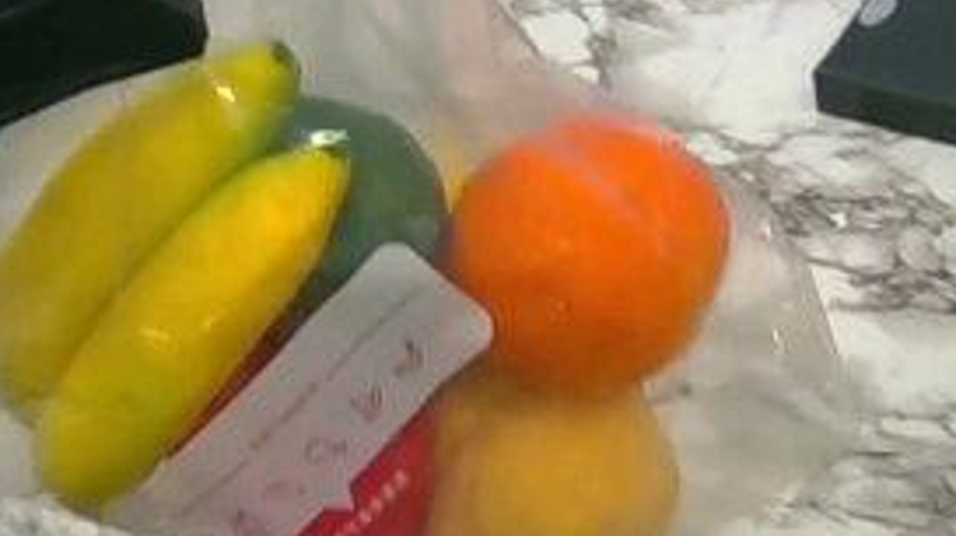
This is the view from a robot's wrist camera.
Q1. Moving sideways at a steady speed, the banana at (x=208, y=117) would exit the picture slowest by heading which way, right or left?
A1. right

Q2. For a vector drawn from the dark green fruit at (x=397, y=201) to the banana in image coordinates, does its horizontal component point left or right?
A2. left

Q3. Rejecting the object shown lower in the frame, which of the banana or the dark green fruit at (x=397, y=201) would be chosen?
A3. the banana

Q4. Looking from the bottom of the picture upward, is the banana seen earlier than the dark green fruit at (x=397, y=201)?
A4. no

